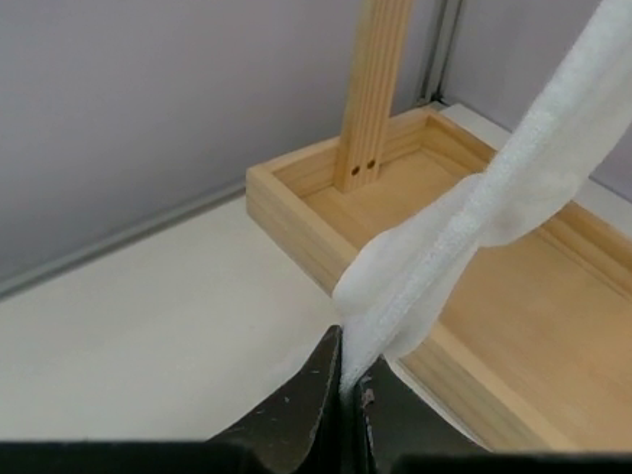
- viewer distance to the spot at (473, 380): 37 cm
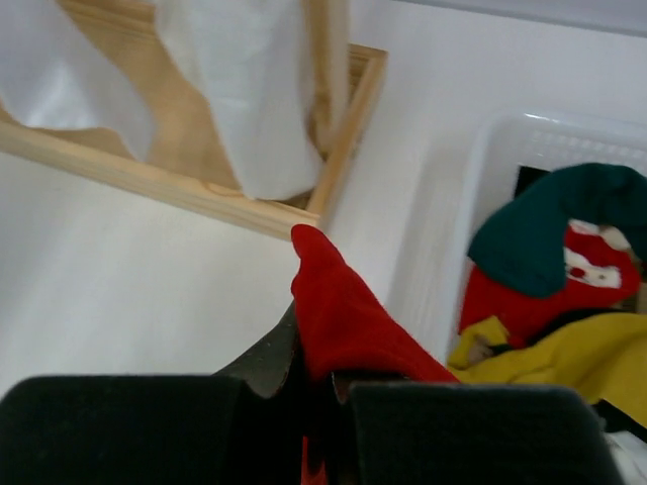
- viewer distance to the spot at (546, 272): 31 cm
